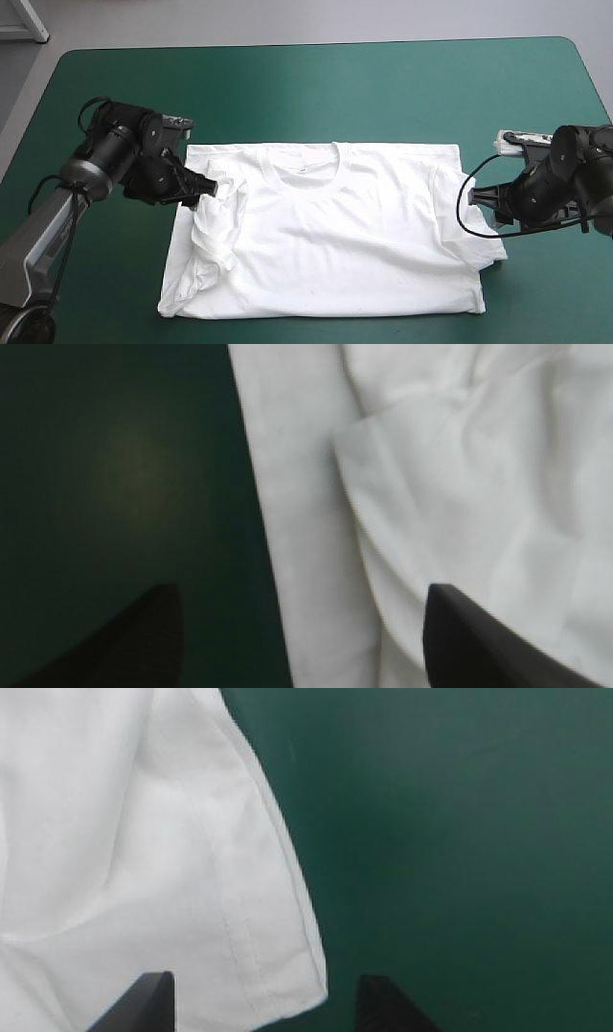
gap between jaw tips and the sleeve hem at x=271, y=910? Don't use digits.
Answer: Six centimetres
